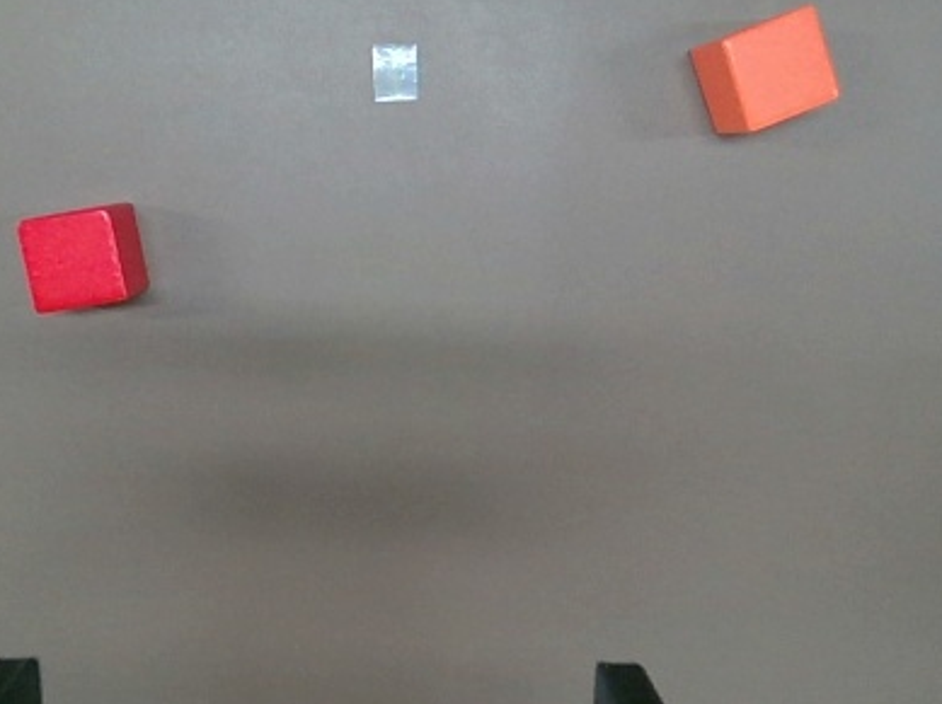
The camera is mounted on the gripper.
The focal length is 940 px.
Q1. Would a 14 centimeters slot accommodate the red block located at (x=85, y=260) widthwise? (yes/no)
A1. Yes.

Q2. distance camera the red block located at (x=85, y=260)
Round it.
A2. Looks like 19 inches.

